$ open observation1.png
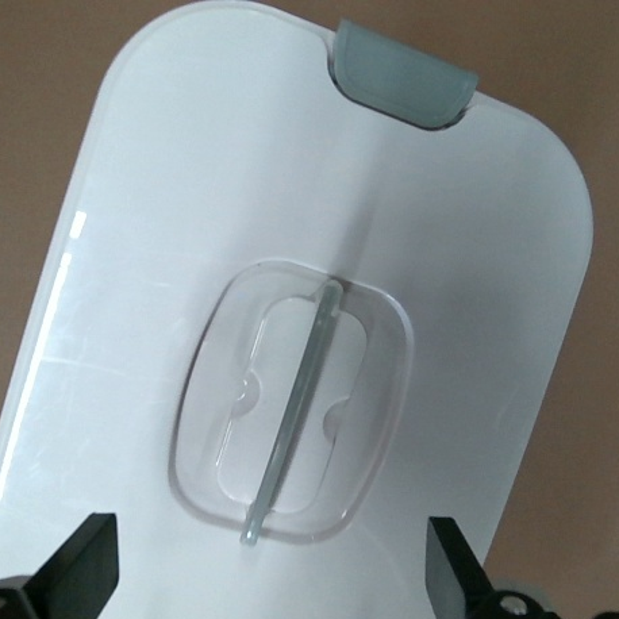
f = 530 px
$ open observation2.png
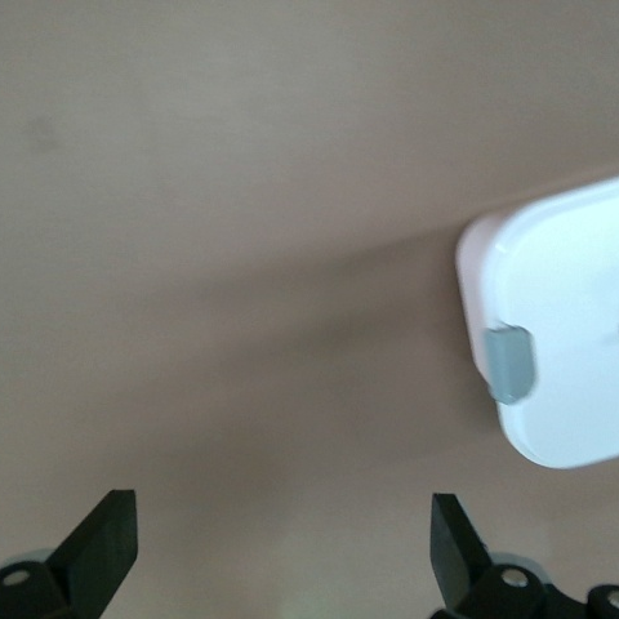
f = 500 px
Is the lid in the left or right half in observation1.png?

left

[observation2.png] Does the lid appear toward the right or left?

right

